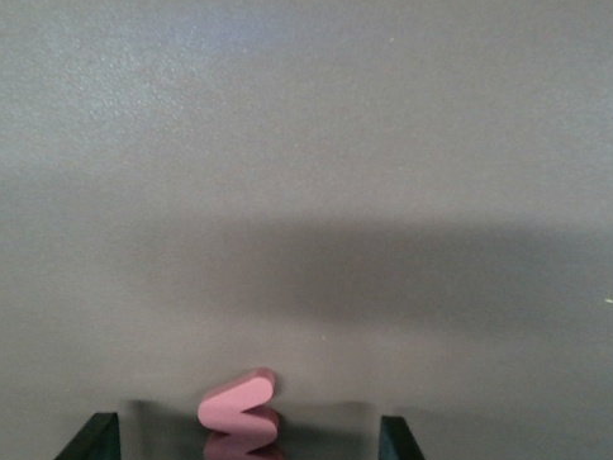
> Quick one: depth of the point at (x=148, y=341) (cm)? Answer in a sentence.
The depth is 15.3cm.
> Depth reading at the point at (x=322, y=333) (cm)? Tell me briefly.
Depth: 15.2cm.
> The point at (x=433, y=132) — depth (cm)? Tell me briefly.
Roughly 14.6cm from the viewpoint.
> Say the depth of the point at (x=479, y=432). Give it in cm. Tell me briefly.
Estimated at 15.5cm.
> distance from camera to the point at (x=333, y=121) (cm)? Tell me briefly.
Depth: 14.6cm.
